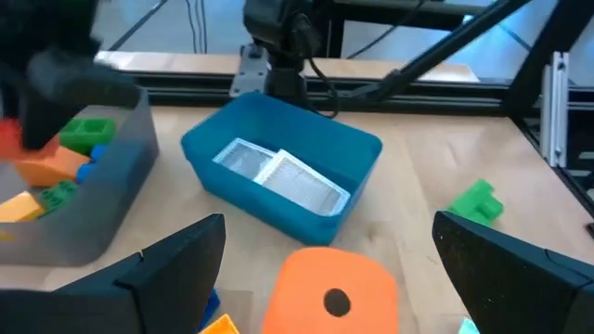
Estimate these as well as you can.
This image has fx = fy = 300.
State the distance between the gripper fingertips and the orange dotted die at x=331, y=292.
(a) 2 in
(b) 4 in
(c) 8 in
Answer:
(b)
